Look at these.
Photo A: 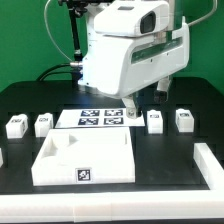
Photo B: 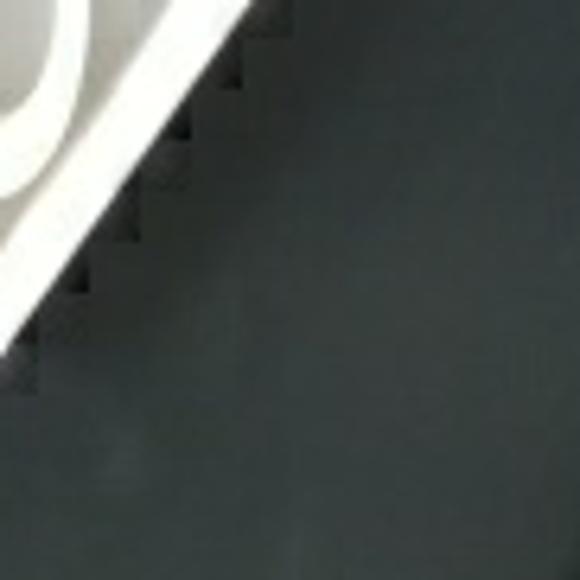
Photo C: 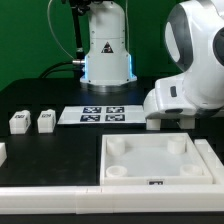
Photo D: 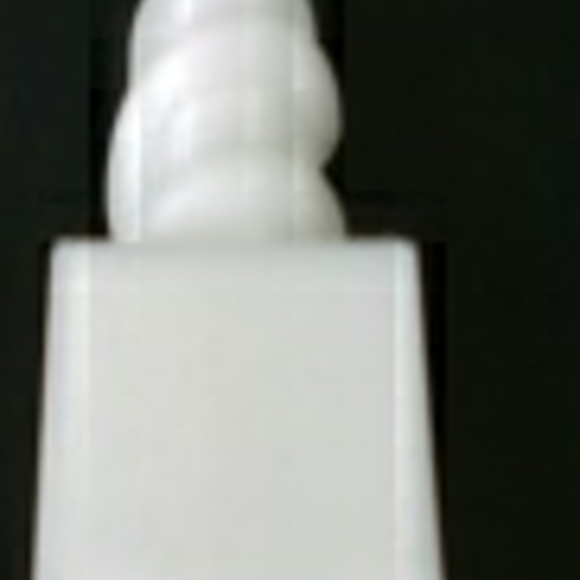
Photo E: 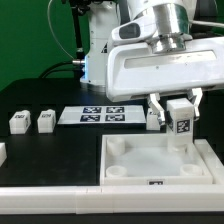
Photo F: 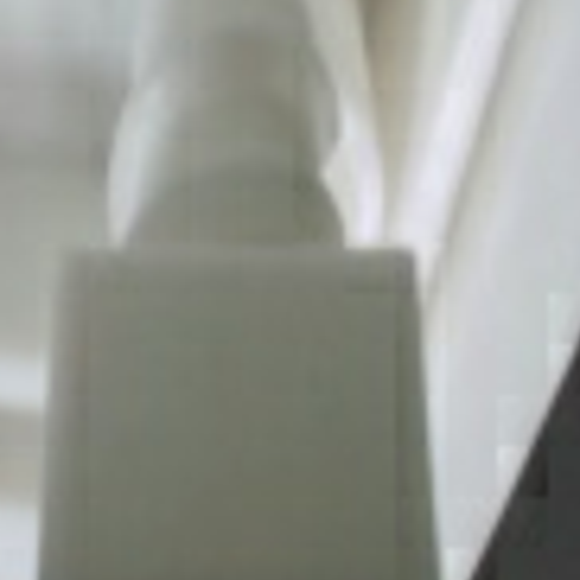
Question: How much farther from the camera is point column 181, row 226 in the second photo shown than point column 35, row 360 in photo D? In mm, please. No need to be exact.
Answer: 67 millimeters

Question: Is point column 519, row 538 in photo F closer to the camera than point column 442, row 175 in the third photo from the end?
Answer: no

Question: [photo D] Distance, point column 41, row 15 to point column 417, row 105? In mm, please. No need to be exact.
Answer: around 48 millimeters

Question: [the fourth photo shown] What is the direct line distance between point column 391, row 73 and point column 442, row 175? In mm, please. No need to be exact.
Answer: around 11 millimeters

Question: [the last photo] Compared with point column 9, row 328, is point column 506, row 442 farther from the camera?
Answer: yes

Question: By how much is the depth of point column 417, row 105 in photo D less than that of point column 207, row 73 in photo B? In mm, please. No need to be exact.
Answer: 47 millimeters

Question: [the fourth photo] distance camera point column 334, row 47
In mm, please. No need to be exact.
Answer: around 132 millimeters

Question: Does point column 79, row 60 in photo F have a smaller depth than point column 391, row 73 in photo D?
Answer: no

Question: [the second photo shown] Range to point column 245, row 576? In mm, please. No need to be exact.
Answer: around 191 millimeters

